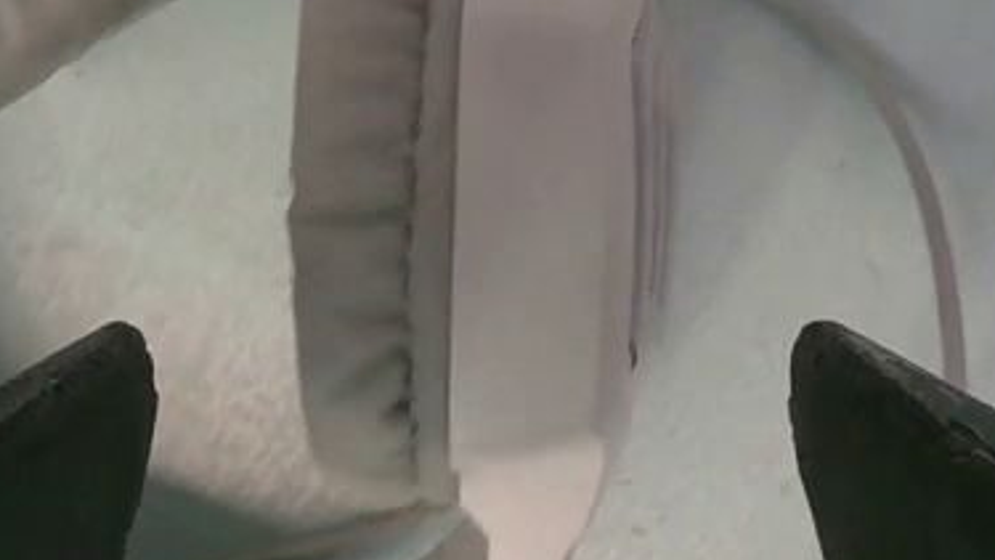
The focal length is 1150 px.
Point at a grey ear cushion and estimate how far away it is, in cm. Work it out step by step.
Pixel: (380, 25)
Edge pixels: (296, 140), (455, 149)
Span in the image = sqrt((455 - 296)^2 + (149 - 140)^2) = 159 px
Physical span ≈ 2.1 cm
Distance from the camera = focal length * physical span / span in the image = 1150 * 2.1 / 159 = 15.2 cm
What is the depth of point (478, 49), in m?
0.139
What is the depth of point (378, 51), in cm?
14.1
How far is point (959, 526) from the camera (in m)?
0.096
